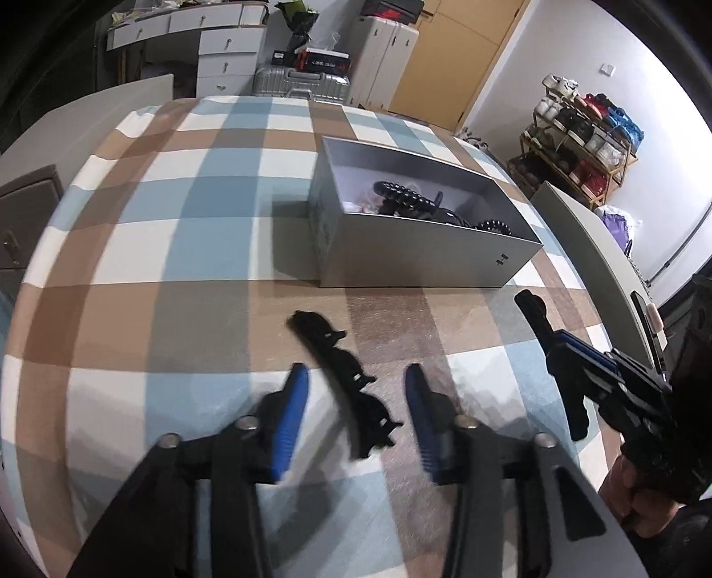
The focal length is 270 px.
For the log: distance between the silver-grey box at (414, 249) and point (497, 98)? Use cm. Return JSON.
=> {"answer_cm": 247.7}
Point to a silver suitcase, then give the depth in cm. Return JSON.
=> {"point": [298, 82], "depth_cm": 96.9}
